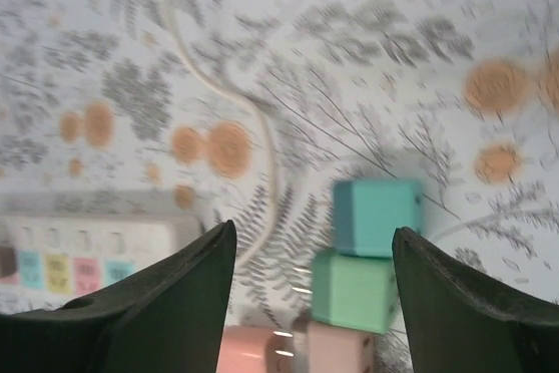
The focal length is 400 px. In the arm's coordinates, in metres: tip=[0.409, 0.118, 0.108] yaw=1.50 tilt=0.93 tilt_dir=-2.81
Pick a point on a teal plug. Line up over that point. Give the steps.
Teal plug: pixel (371, 207)
Where the gripper would land: (372, 215)
Error right in the image ~ 0.000 m
Error up in the image ~ 0.005 m
Image right, in the arm's axes = (cos(yaw), sin(yaw)) = (cos(1.50), sin(1.50)) = (0.071, 0.997)
Image up, in the arm's axes = (-sin(yaw), cos(yaw)) = (-0.997, 0.071)
Move = error right * image right + error up * image up = 0.000 * (0.071, 0.997) + 0.005 * (-0.997, 0.071) = (-0.005, 0.000) m
Goal = tip + move = (0.409, 0.118) + (-0.005, 0.000) = (0.404, 0.118) m
Distance to move = sqrt((-0.005)**2 + 0.000**2) = 0.005 m
Lined up before the move (within 0.02 m)? 0.005 < 0.02, so yes
